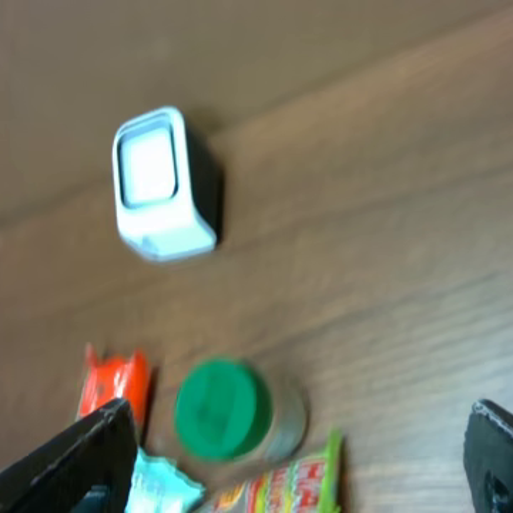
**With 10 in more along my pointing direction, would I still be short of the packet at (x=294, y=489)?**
no

